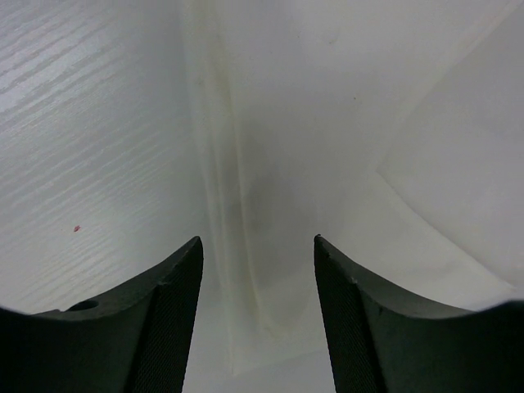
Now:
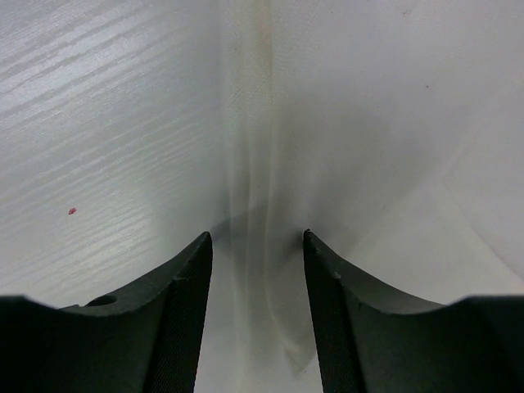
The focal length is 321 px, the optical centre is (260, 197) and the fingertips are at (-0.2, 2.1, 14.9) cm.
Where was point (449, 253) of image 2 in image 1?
[390, 226]
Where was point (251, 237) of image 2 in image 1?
[229, 229]
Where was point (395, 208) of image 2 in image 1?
[342, 195]
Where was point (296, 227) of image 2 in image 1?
[268, 218]
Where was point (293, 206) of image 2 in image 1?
[263, 201]
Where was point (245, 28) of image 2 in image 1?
[205, 66]
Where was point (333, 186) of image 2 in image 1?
[293, 182]
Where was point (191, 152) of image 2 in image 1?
[170, 168]
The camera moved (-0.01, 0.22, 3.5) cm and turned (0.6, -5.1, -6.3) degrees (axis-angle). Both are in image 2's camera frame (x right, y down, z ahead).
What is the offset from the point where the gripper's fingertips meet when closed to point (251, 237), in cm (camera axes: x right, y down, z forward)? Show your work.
Match in image 1: (229, 229)
Lens distortion: small
Corrected for the turn = (229, 229) rotated by (-0.6, 5.1, 6.3) degrees = (254, 230)
Shift in y = 230 − 237 = -7 px, too small to triangulate
Depth ≈ 15.7 cm
Right of the camera = (x − centre x) × depth / focal length = (251 − 260) × 15.7 / 321 = -0.4 cm
Down from the camera = (y − centre y) × depth / focal length = (237 − 197) × 15.7 / 321 = 2.0 cm
Offset = (right, down, depth) − fingertips = (-0.4, 2.0, 15.7) − (-0.2, 2.1, 14.9) = (-0.2, -0.1, 0.8) cm
Between the fingers? maybe
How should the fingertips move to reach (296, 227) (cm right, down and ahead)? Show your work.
Match in image 1: (268, 218)
Lens distortion: small
Corrected for the turn = (268, 218) rotated by (-0.6, 5.1, 6.3) degrees = (294, 224)
Shift in y = 224 − 227 = -3 px, too small to triangulate
Depth ≈ 16.0 cm
Right of the camera = (x − centre x) × depth / focal length = (296 − 260) × 16.0 / 321 = 1.8 cm
Down from the camera = (y − centre y) × depth / focal length = (227 − 197) × 16.0 / 321 = 1.5 cm
Offset = (right, down, depth) − fingertips = (1.8, 1.5, 16.0) − (-0.2, 2.1, 14.9) = (2.0, -0.6, 1.1) cm
Between the fingers? maybe
